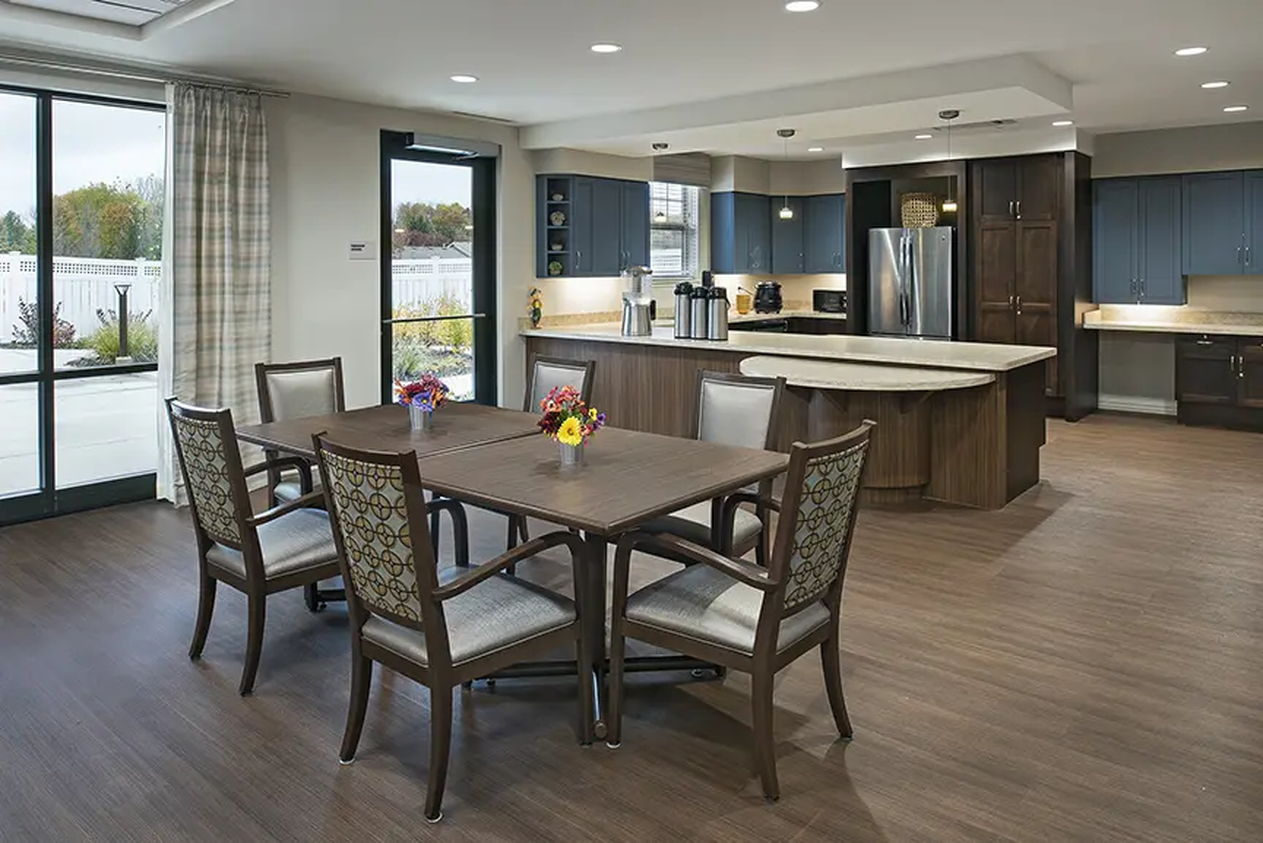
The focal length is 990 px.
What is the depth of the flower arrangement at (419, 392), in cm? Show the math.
Opposite edges: (394, 391), (450, 391)
True size ≈ 22.9 cm
Size in the image = 450 - 394 = 56 px
Depth = focal length · true size / size in the image = 990 · 22.9 / 56 = 404.8 cm
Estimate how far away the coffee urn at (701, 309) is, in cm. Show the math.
Opposite edges: (700, 286), (699, 339)
True size ≈ 38.6 cm
Size in the image = √((700 - 699)² + (339 - 286)²) = 53 px
Depth = focal length · true size / size in the image = 990 · 38.6 / 53 = 721.0 cm
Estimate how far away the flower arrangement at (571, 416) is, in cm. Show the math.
Opposite edges: (544, 397), (589, 437)
True size ≈ 20.3 cm
Size in the image = √((589 - 544)² + (437 - 397)²) = 60 px
Depth = focal length · true size / size in the image = 990 · 20.3 / 60 = 334.9 cm
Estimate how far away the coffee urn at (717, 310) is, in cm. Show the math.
Opposite edges: (718, 286), (717, 340)
True size ≈ 39.1 cm
Size in the image = √((718 - 717)² + (340 - 286)²) = 54 px
Depth = focal length · true size / size in the image = 990 · 39.1 / 54 = 716.8 cm
